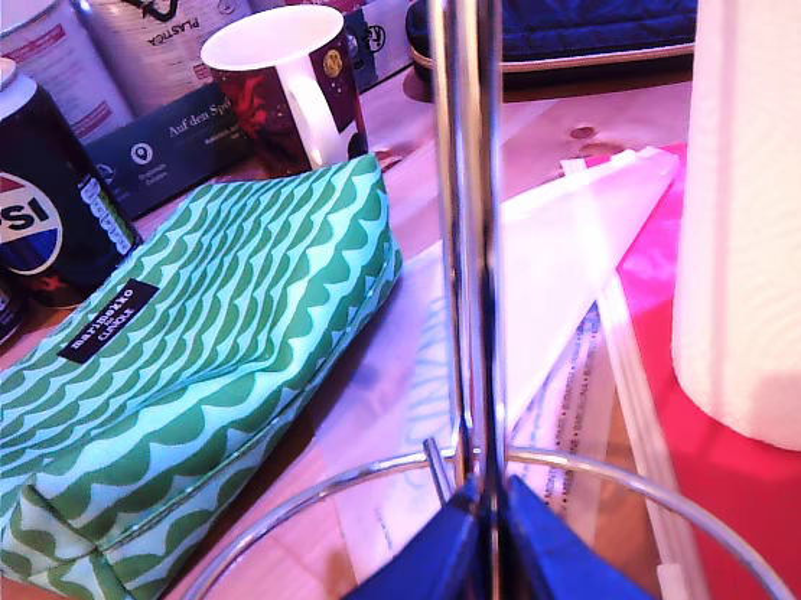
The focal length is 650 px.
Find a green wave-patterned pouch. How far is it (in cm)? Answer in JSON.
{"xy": [186, 359], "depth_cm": 28.4}
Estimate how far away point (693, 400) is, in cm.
24.7
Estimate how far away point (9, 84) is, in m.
0.294
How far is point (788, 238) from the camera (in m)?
0.170
